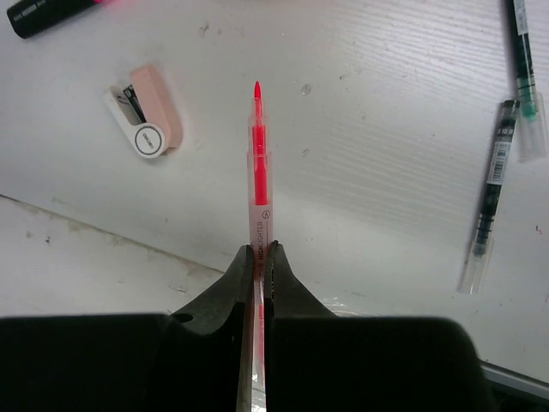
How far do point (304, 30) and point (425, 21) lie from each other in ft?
0.275

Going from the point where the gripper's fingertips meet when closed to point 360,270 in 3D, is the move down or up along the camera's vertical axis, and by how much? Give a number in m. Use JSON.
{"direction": "down", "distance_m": 0.031}

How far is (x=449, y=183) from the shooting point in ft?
0.819

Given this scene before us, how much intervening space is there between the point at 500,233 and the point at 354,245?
0.353 ft

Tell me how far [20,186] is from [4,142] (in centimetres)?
4.0

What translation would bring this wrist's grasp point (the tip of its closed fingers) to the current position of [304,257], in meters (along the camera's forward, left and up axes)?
(0.126, -0.029, -0.021)

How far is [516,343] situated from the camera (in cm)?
26.4

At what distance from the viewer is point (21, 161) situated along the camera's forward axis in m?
0.295

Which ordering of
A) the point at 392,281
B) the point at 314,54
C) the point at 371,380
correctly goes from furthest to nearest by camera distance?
the point at 392,281
the point at 314,54
the point at 371,380

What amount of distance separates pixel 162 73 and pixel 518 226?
29.4cm

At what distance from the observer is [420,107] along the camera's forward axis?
0.243 metres

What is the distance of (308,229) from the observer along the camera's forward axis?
0.888 ft

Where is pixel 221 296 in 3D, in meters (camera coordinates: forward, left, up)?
(0.088, 0.014, -0.023)

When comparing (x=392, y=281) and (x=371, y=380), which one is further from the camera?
(x=392, y=281)

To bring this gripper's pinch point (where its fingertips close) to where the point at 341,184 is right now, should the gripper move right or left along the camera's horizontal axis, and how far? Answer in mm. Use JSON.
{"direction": "right", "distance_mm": 56}

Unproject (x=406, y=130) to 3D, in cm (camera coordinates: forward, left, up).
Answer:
(24.7, -9.5, 5.7)

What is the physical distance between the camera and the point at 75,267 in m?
0.305

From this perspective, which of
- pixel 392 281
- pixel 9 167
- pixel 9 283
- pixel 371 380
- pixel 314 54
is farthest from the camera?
pixel 9 283

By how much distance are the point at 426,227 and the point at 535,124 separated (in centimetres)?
10.0

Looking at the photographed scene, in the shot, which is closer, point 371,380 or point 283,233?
point 371,380

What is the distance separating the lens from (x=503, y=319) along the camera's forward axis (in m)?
0.262

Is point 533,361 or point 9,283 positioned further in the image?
point 9,283

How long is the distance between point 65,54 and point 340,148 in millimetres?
234

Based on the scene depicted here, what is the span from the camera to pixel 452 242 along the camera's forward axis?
0.257 m

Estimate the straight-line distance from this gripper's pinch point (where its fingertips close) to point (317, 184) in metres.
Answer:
0.126

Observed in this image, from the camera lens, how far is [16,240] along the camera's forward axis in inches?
12.16

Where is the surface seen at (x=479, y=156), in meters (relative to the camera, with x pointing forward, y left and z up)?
(0.243, -0.148, 0.037)
